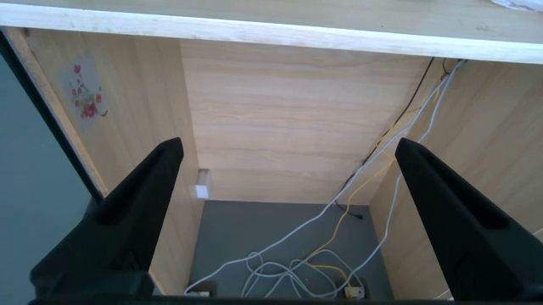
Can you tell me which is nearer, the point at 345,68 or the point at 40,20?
the point at 40,20

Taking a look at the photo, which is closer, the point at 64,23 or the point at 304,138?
the point at 64,23

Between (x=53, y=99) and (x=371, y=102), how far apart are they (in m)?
0.794

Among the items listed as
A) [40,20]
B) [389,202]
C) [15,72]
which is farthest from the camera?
[389,202]

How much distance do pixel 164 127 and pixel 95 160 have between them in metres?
0.255

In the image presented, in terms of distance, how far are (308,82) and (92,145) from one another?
0.592 meters

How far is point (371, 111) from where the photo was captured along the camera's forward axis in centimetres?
89.0

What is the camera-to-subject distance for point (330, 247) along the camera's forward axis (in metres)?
1.123

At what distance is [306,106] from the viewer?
0.868 m

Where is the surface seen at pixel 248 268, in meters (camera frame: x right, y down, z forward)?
(-0.090, 0.411, 1.058)

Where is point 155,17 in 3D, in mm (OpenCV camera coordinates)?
(-89, -110, 209)

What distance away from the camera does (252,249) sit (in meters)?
1.101

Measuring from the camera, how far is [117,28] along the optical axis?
0.217 meters

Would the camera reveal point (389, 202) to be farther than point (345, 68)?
Yes

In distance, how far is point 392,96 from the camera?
0.848 m

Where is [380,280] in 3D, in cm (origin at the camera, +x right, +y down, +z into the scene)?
(41.6, 46.1, 106.8)

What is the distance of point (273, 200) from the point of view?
4.045 ft

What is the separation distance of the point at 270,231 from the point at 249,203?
0.155m

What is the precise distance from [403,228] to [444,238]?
0.999m

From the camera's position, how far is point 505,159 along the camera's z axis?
2.009ft

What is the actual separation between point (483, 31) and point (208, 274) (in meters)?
1.047

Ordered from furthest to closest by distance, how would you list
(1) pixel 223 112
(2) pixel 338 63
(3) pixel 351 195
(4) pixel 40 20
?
(3) pixel 351 195
(1) pixel 223 112
(2) pixel 338 63
(4) pixel 40 20

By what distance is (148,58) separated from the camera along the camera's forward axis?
1.732ft
